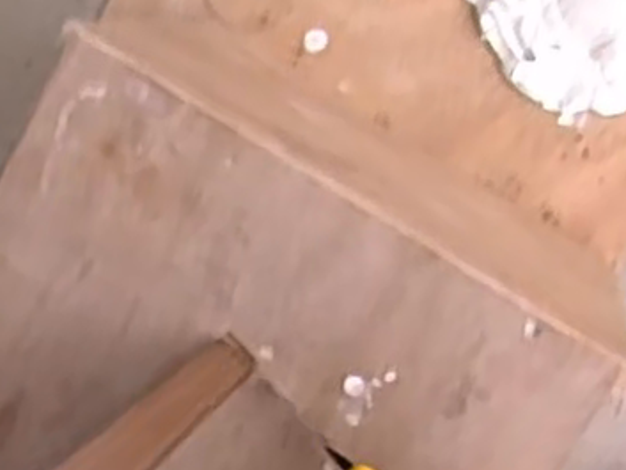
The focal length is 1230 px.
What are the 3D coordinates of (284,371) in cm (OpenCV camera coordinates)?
(-1.3, 6.5, 59.4)

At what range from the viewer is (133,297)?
601mm

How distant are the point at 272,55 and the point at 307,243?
32.4cm

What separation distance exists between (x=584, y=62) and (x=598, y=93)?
0.02m

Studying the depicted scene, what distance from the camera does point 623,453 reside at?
2.882ft

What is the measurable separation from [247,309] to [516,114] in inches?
13.36

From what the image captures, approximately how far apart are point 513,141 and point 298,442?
0.35 meters

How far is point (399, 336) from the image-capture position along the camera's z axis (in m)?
0.58

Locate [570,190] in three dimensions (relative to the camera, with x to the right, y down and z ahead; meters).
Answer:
(0.183, -0.031, 0.865)

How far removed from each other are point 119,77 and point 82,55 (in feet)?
0.07

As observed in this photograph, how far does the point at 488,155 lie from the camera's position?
34.23 inches

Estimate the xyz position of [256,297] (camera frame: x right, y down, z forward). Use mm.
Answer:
(-27, 29, 592)

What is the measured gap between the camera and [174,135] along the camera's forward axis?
0.59 metres

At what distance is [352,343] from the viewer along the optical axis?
1.930ft

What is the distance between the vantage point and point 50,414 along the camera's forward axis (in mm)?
616

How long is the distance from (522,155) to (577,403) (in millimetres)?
325

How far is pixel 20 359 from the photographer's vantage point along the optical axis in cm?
61.4

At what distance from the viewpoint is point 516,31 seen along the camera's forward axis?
84.2cm
